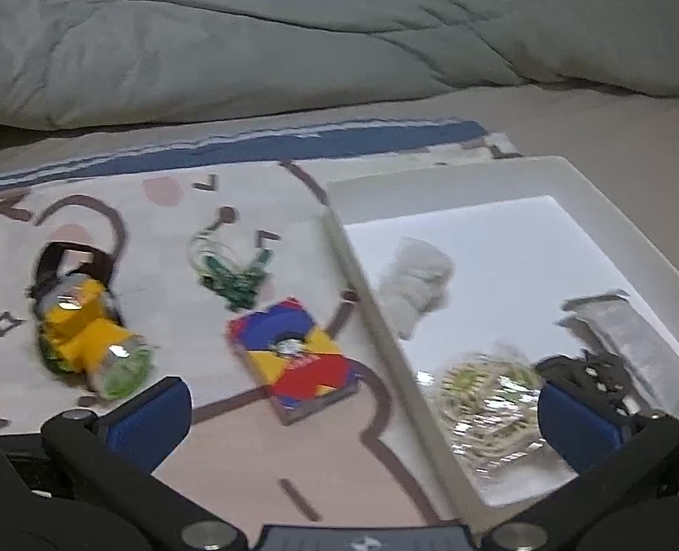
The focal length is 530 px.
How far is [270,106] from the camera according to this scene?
0.654 metres

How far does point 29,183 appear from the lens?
0.488 m

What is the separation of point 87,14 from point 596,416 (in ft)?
2.381

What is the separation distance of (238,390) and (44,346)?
14.4cm

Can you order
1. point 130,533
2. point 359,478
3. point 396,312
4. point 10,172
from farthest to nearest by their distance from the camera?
point 10,172 > point 396,312 > point 359,478 > point 130,533

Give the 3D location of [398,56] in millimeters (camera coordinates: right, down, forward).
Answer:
(81, -310, 698)

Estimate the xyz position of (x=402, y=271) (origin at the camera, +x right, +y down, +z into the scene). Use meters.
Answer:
(0.049, -0.003, 0.410)

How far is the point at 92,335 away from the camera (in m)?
0.325

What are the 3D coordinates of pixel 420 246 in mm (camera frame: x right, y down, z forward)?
(65, -23, 421)

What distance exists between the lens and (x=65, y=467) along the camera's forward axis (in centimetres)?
8.2

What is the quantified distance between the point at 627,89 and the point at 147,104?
86.8 cm

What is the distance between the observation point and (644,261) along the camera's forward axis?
17.09 inches

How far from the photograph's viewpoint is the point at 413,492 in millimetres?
305

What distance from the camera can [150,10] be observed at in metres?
0.610

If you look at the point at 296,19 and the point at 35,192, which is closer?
the point at 35,192

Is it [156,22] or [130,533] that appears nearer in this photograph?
[130,533]

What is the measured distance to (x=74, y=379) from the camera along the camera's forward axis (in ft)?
1.123

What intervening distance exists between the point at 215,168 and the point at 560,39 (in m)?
0.631

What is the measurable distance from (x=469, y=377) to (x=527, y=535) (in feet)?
0.952

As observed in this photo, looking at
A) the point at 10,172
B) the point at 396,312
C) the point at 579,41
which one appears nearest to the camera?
the point at 396,312

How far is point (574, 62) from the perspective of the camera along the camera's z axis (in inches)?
31.23

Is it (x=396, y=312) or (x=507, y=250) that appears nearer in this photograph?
(x=396, y=312)

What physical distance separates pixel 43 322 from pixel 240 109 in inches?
16.30
